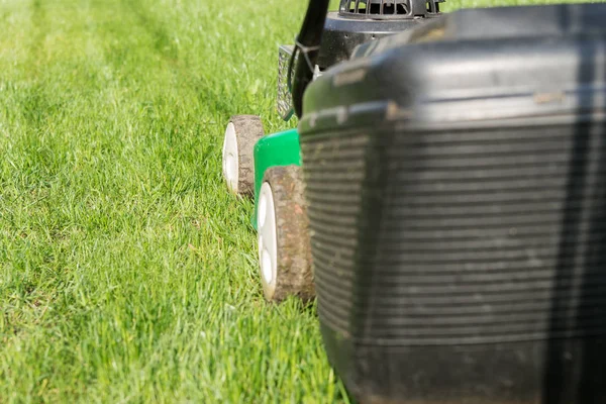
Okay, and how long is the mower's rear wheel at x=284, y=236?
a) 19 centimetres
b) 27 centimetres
a
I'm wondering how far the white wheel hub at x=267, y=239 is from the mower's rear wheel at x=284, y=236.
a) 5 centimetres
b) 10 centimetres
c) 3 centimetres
b
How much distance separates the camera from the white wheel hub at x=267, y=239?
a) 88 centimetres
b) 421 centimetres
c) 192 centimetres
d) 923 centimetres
c
